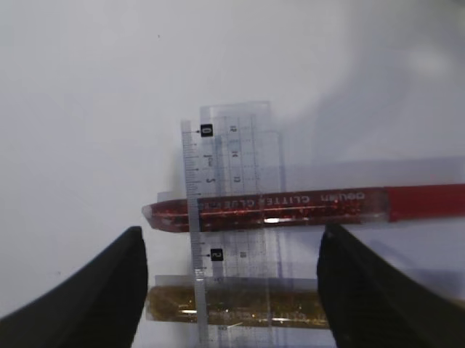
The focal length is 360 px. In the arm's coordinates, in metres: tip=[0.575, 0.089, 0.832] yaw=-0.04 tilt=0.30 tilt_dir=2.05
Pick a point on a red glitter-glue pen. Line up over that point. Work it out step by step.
Red glitter-glue pen: pixel (305, 206)
Going straight down, the gripper lands at: (238, 213)
Gap right in the picture: about 0.027 m
Gap up in the picture: about 0.004 m
Picture right, in the arm's axes = (cos(yaw), sin(yaw)) = (cos(-0.04), sin(-0.04)) = (0.999, -0.040)
Picture up, in the arm's axes = (-sin(yaw), cos(yaw)) = (0.040, 0.999)
Move = gap right * picture right + gap up * picture up = 0.027 * (0.999, -0.040) + 0.004 * (0.040, 0.999) = (0.027, 0.003) m
Goal = tip + move = (0.575, 0.089) + (0.027, 0.003) = (0.602, 0.092) m
Distance to move = sqrt(0.027^2 + 0.003^2) = 0.027 m
Lined up before moving (within 0.02 m)? 0.027 >= 0.02, so no
